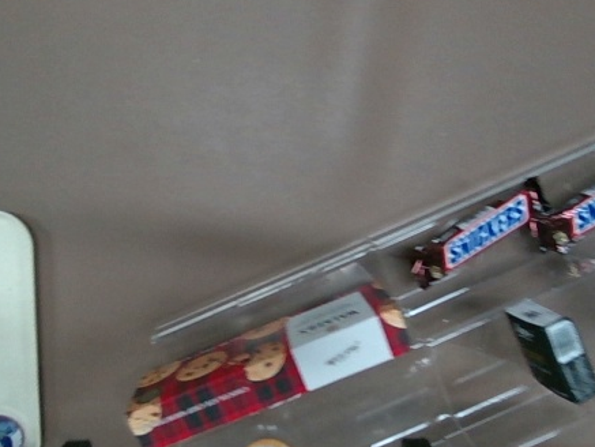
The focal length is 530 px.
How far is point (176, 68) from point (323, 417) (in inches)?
14.62

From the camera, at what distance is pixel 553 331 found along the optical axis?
39.1cm

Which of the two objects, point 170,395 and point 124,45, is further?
point 124,45

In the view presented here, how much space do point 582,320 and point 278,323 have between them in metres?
0.317

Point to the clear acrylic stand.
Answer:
(456,372)

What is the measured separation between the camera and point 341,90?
50.6cm

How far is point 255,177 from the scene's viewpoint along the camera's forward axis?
50.7 cm

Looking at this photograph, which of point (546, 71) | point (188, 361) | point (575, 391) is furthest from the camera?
point (546, 71)

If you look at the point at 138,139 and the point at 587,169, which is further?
the point at 587,169

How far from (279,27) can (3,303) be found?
1.223 ft

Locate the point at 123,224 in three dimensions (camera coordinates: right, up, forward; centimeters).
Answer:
(-16.8, -0.1, 50.2)

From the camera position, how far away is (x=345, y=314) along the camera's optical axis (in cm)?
44.8

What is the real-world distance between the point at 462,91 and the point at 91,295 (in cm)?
40.9

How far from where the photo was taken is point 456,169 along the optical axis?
1.708 ft

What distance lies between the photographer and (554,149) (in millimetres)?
525

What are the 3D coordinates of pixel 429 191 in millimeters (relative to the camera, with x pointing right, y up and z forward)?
(129, 30, 520)

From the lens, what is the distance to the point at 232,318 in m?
0.518

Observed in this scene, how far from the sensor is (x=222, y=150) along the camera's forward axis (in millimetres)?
503
